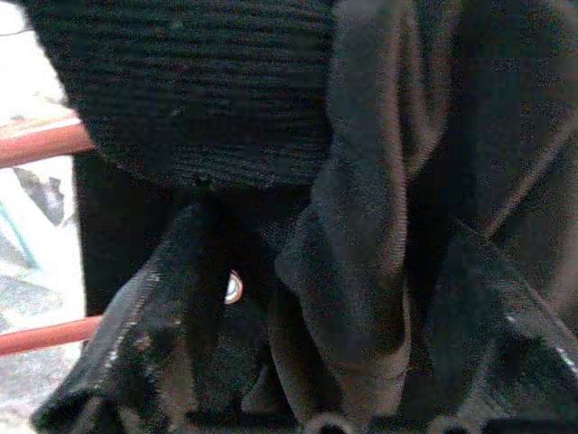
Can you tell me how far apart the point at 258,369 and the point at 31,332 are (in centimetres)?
7.0

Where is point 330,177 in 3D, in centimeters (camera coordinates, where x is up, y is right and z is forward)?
(0.6, 0.7, 6.5)

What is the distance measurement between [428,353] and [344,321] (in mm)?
27

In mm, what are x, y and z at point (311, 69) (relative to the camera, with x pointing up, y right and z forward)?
(23, 3, 58)

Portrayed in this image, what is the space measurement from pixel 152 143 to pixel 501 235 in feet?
0.256

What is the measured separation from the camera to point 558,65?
71 millimetres

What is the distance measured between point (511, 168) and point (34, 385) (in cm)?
93.6

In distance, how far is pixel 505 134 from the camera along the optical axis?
0.233ft

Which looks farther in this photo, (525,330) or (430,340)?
(430,340)

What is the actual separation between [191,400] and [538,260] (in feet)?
0.276

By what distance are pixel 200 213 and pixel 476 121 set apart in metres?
0.058

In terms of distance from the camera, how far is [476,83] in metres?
0.075

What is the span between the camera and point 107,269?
0.093m

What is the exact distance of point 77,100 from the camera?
0.203 feet

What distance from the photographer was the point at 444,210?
0.083 m

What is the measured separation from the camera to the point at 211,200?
0.081 m

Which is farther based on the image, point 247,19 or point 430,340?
point 430,340

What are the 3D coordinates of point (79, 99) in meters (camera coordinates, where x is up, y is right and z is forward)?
(0.019, -0.035, 0.062)

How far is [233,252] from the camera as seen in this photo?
0.294ft

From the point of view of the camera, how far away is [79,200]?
0.080 metres
